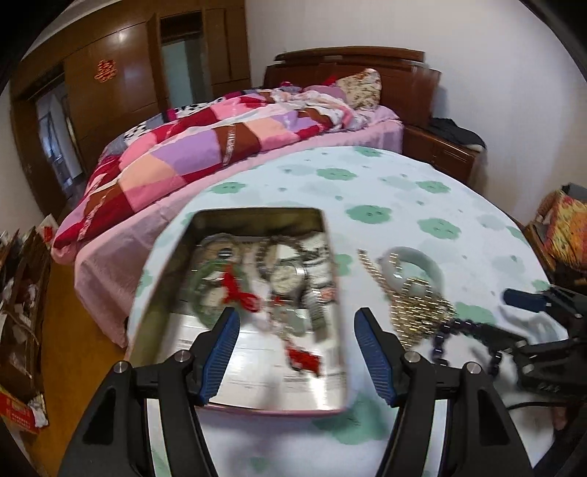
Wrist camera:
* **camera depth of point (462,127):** 112.5 cm
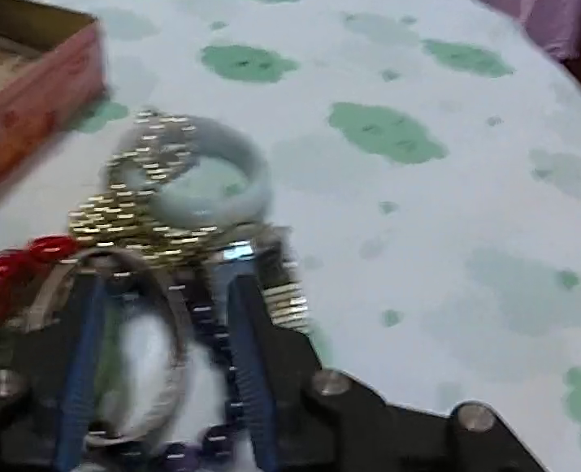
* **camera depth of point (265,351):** 9.6 cm
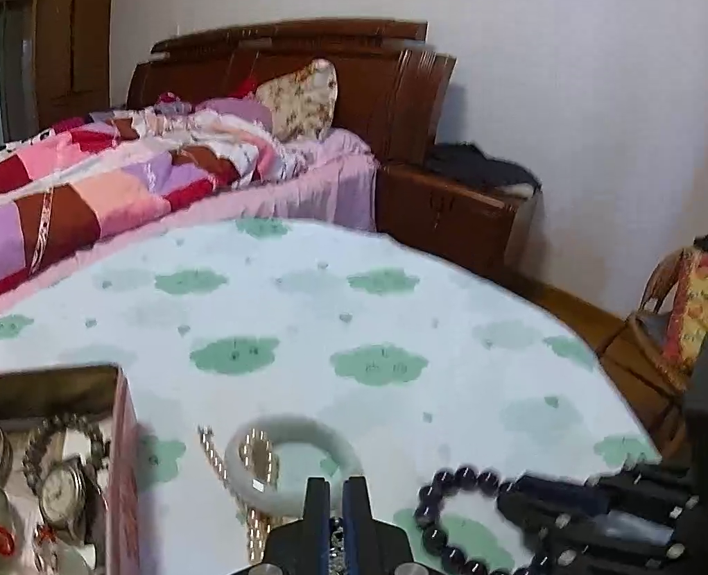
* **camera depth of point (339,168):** 146.6 cm
